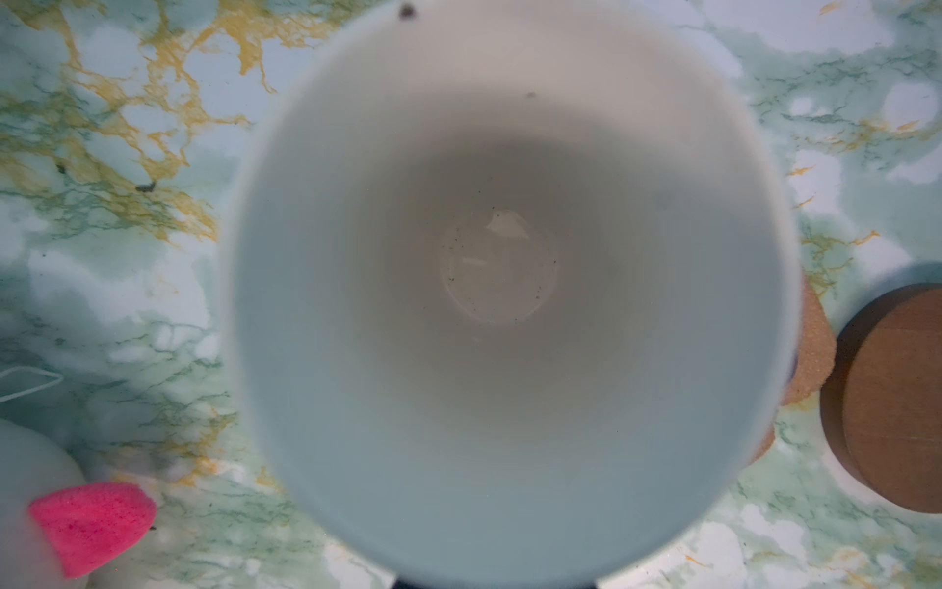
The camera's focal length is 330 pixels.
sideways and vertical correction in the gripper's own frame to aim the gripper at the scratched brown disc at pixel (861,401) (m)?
You'd move 0.190 m right and 0.041 m down.
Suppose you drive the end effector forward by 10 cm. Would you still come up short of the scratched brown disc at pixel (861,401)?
nope
